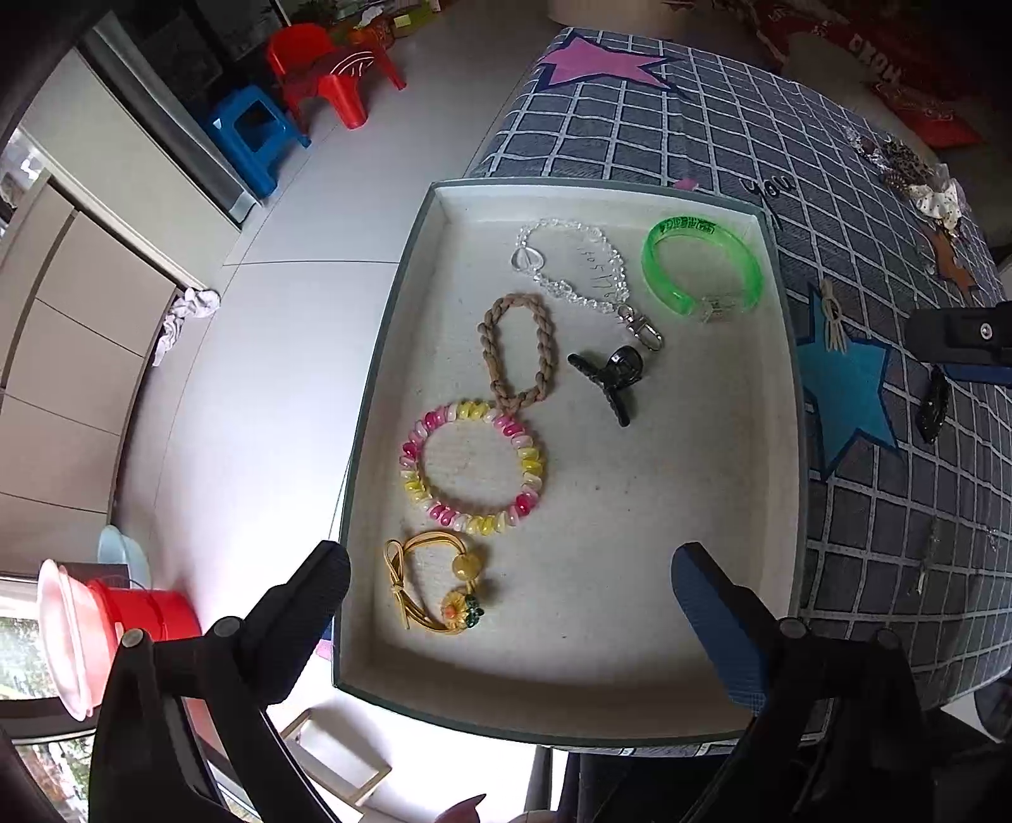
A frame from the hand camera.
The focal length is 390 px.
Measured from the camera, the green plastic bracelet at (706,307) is 18.6 centimeters away.
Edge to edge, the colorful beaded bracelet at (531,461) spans 7.2 centimeters.
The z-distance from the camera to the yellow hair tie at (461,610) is 16.7 centimeters.
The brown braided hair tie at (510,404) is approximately 3.6 centimeters in width.
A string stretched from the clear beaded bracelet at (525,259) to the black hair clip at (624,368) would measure 9.3 centimeters.
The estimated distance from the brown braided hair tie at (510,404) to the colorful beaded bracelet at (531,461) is 3.0 centimeters.
